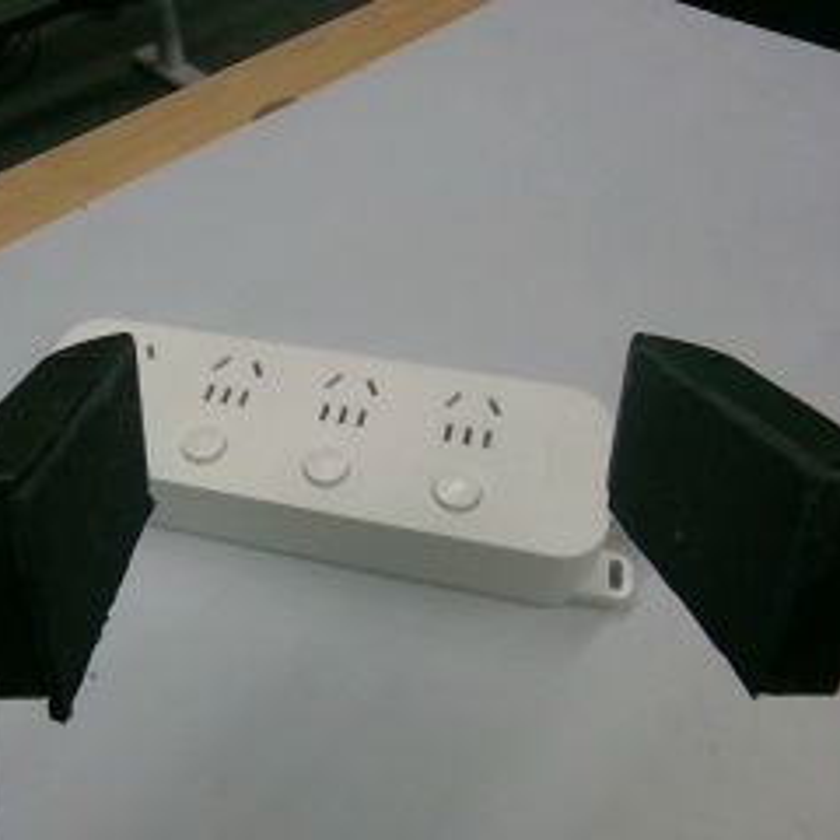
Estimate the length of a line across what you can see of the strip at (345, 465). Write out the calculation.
True span ≈ 7.3 cm
Edges: (331, 562), (362, 358)
Apparent span = √((362 - 331)² + (562 - 358)²) = 206 px
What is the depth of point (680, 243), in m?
0.347
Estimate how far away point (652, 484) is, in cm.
10.1
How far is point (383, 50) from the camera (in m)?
0.524
